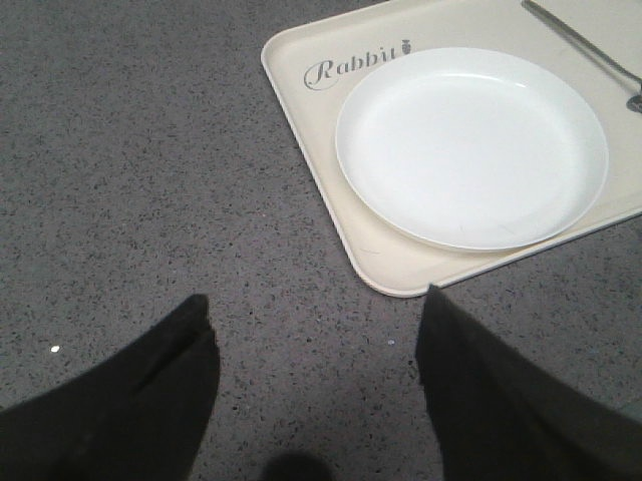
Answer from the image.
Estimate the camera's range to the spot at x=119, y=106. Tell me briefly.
40.9 centimetres.

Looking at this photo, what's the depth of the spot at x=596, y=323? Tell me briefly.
I'd estimate 28.9 centimetres.

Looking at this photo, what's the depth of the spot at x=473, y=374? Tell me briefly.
The spot at x=473, y=374 sits about 8.9 centimetres away.

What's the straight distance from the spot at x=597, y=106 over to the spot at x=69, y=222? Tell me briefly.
The distance is about 39.7 centimetres.

